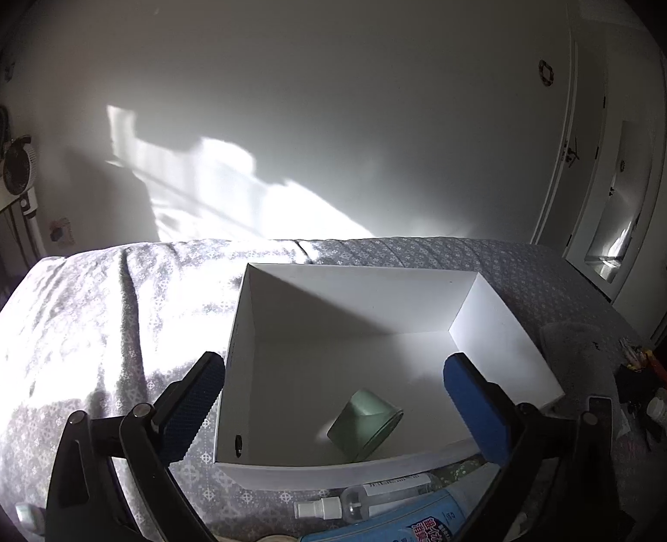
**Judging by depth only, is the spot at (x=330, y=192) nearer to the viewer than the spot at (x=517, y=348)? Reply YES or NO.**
NO

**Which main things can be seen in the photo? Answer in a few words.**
White box, green object, bottle, bedspread, door, mirror

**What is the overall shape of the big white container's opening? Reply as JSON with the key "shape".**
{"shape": "rectangular"}

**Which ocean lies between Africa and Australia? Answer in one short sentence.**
The Indian Ocean lies between Africa and Australia.

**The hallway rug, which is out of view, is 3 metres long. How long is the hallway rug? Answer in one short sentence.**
The hallway rug is 3 metres long.

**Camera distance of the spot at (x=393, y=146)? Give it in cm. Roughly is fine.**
108 centimeters

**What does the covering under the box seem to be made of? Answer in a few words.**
Woven fabric

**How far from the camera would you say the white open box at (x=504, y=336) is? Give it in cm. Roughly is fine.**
26 centimeters

